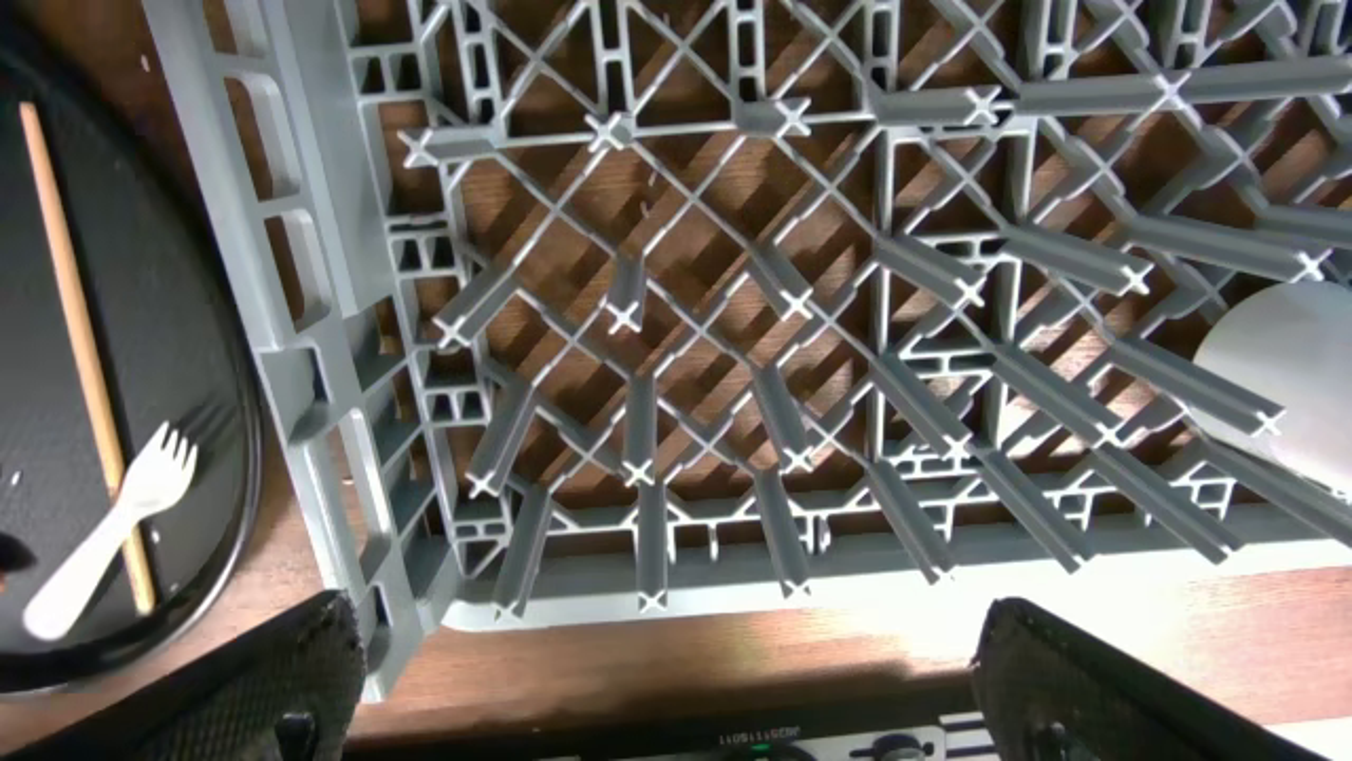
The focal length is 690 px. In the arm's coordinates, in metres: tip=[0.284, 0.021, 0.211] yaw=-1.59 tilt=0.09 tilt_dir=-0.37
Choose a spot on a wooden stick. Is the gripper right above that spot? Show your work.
Wooden stick: at (49, 197)
Where the gripper would land: (658, 298)
Gap right in the picture ≈ -0.249 m
Gap up in the picture ≈ 0.040 m
Picture right, in the arm's axes = (cos(yaw), sin(yaw)) = (cos(-1.59), sin(-1.59)) = (-0.019, -1.000)
Picture up, in the arm's axes = (-sin(yaw), cos(yaw)) = (1.000, -0.019)
Move = gap right · picture right + gap up · picture up = -0.249 · (-0.019, -1.000) + 0.040 · (1.000, -0.019) = (0.045, 0.248) m
New position = tip + move = (0.284, 0.021) + (0.045, 0.248) = (0.329, 0.269) m
Distance to move = √(0.045² + 0.248²) = 0.252 m
Lined up (within 0.02 m)? 0.252 ≥ 0.02, so no
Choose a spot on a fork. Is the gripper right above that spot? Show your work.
Fork: at (157, 483)
Where the gripper would land: (658, 298)
Gap right in the picture ≈ -0.237 m
Gap up in the picture ≈ -0.091 m
Picture right, in the arm's axes = (cos(yaw), sin(yaw)) = (cos(-1.59), sin(-1.59)) = (-0.019, -1.000)
Picture up, in the arm's axes = (-sin(yaw), cos(yaw)) = (1.000, -0.019)
Move = gap right · picture right + gap up · picture up = -0.237 · (-0.019, -1.000) + (-0.091) · (1.000, -0.019) = (-0.086, 0.239) m
New position = tip + move = (0.284, 0.021) + (-0.086, 0.239) = (0.198, 0.260) m
Distance to move = √((-0.086)² + 0.239²) = 0.254 m
Lined up (within 0.02 m)? 0.254 ≥ 0.02, so no
